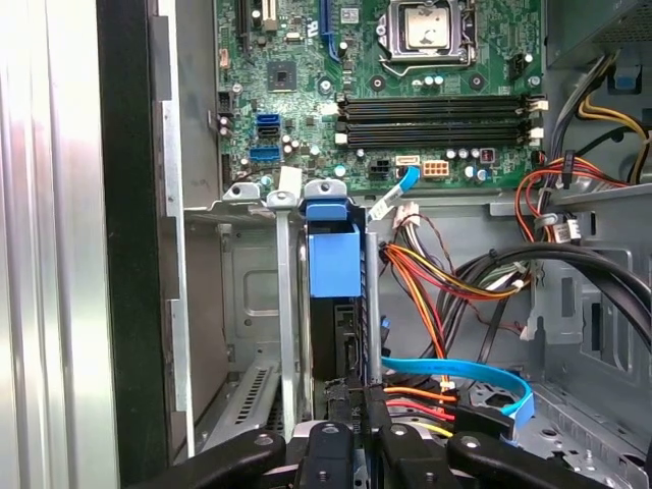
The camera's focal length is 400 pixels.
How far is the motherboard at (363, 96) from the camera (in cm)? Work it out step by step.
Real span ≈ 24.0 cm
Endpoints: (218, 96), (540, 96)
Span in the image = 540 - 218 = 322 px
Depth = focal length · real span / span in the image = 400 · 24.0 / 322 = 29.8 cm
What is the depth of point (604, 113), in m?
0.265
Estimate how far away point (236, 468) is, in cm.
9.4
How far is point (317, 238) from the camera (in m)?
0.168
